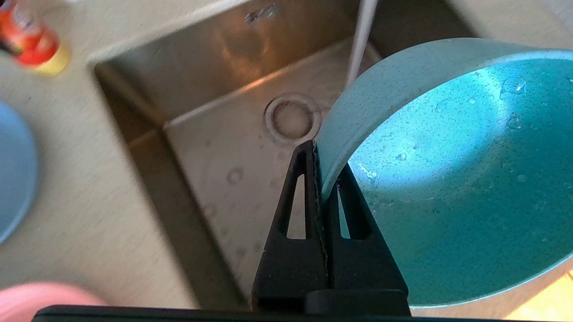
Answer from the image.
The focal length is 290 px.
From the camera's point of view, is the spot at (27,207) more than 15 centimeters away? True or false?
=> true
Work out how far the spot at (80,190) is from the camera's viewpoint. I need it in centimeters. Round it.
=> Somewhere near 33 centimeters.
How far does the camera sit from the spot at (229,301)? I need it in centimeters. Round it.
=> It's roughly 44 centimeters from the lens.
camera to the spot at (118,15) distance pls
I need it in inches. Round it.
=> I'd estimate 15 inches.
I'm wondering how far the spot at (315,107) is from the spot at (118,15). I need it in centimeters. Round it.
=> Close to 37 centimeters.
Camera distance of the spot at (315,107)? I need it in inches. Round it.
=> 24 inches, roughly.
